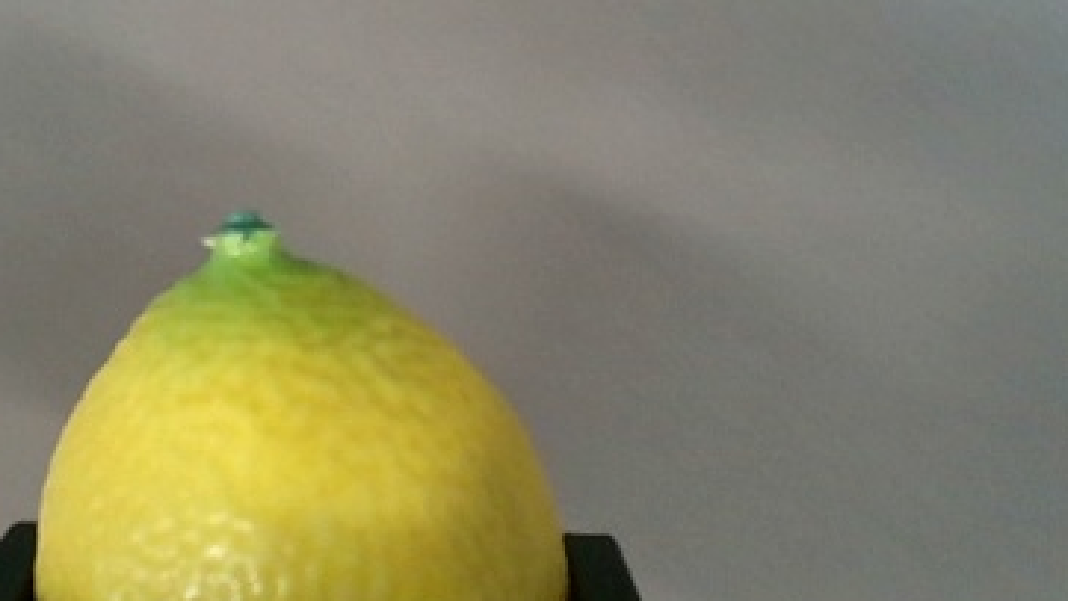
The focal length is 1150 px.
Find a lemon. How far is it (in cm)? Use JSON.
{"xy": [300, 563], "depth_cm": 12.0}
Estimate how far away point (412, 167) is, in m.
0.240
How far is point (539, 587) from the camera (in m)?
0.132
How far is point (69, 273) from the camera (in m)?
0.253
